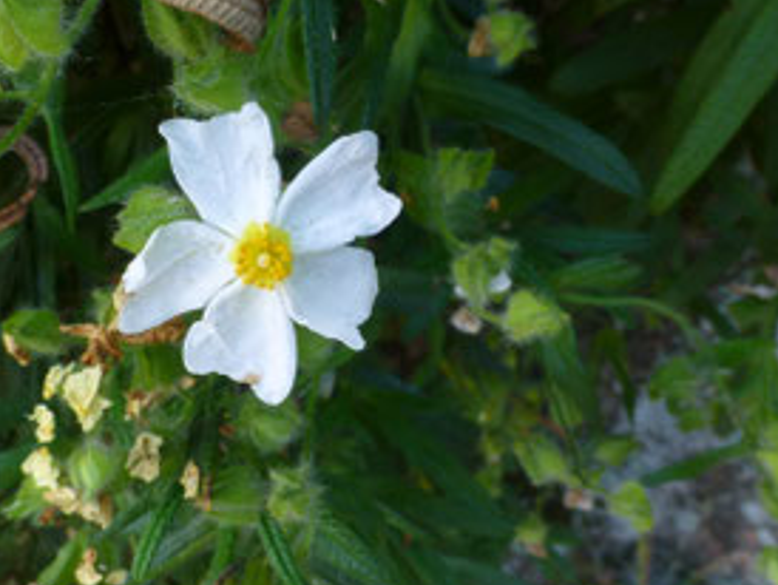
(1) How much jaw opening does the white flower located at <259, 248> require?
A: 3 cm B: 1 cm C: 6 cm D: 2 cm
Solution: A
